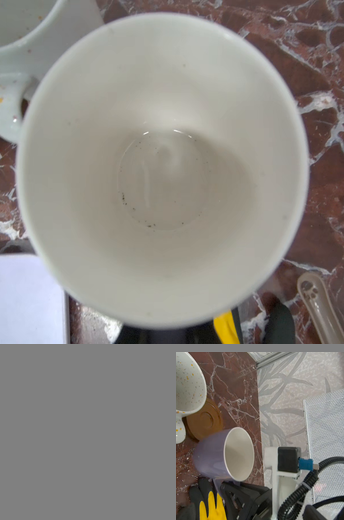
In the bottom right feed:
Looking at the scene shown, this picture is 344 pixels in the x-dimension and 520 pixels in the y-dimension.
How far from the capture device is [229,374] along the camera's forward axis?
16.60 inches

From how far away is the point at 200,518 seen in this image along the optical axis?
242 millimetres

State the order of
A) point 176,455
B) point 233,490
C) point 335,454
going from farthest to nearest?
point 335,454, point 176,455, point 233,490

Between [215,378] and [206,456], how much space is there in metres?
0.25

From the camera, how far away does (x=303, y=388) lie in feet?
1.90

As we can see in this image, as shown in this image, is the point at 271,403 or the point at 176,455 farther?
the point at 271,403

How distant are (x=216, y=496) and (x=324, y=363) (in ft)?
2.00

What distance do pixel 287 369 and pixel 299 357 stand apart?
64 mm

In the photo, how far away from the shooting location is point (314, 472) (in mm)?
163

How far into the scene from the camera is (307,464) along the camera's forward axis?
0.16m

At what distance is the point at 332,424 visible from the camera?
505mm

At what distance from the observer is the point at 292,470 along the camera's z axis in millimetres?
160

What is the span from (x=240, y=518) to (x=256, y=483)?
1.077ft

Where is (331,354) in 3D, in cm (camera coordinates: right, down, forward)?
(27.8, -29.9, 53.2)

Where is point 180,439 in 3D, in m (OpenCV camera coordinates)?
(-0.112, 0.005, 0.162)

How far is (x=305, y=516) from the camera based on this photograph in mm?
94

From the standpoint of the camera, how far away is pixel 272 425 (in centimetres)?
63.3

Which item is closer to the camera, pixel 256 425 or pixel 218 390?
pixel 218 390

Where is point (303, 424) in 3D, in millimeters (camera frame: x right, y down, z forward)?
(189, -46, 569)

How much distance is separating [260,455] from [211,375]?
0.35 m

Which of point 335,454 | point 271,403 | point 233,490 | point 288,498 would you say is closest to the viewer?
point 288,498

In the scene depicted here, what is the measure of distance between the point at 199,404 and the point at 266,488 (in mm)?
170
